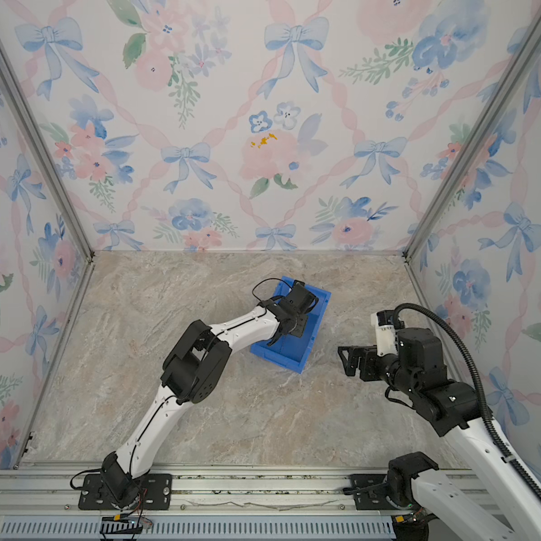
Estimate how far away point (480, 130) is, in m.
0.879
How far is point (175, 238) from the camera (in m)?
1.210
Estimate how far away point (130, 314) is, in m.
1.069
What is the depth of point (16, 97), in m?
0.817
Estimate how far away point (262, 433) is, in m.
0.841
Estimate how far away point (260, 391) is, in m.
0.909
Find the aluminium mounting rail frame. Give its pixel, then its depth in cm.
(209, 502), 74.7 cm
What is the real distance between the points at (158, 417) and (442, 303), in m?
0.955
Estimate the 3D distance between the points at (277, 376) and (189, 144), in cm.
69.6
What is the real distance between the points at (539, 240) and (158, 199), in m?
0.993
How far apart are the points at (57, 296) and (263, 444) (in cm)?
76.6
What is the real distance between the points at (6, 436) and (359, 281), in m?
1.110
